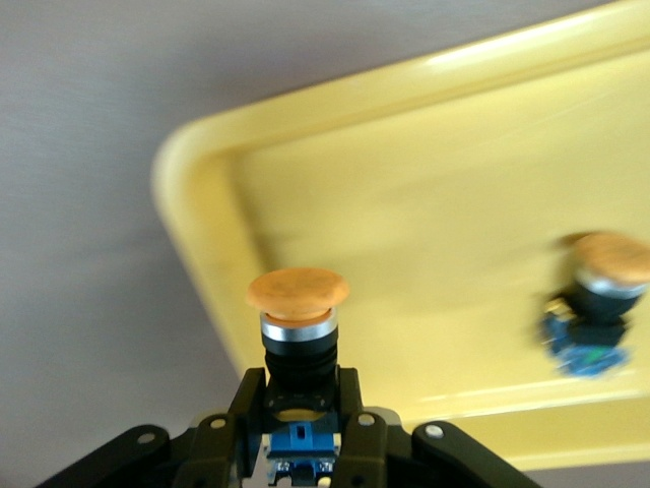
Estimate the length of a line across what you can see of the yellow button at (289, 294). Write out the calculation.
Physical size ≈ 3.5 cm
Endpoints: (247, 294), (348, 294)
Size in pixels = 348 − 247 = 101 px
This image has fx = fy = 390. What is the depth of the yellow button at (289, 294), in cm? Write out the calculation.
Distance = focal length × physical size ÷ size in pixels = 390 × 3.5 ÷ 101 = 13.5 cm
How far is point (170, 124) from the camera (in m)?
0.195
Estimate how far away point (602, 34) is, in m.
0.149
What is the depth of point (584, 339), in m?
0.207
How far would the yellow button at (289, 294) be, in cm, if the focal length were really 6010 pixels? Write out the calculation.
Distance = focal length × physical size ÷ size in pixels = 6010 × 3.5 ÷ 101 = 208.3 cm
